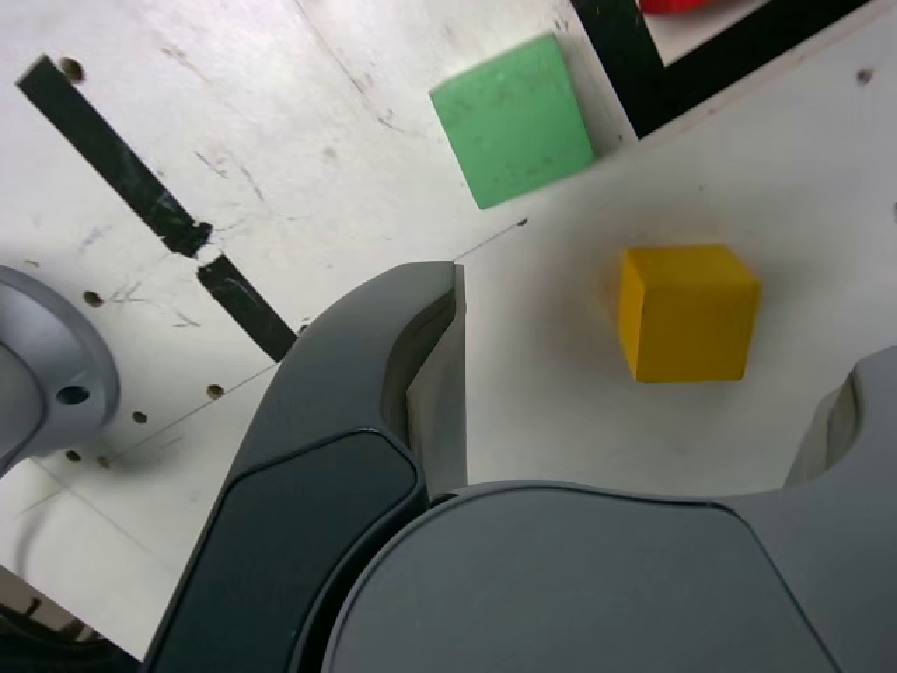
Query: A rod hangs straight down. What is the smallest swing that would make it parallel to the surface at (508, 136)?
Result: 88 degrees
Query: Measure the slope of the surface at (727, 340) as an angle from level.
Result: 0 degrees
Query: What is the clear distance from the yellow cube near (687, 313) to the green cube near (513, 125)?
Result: 46 mm
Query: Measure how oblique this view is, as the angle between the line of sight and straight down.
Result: 30 degrees
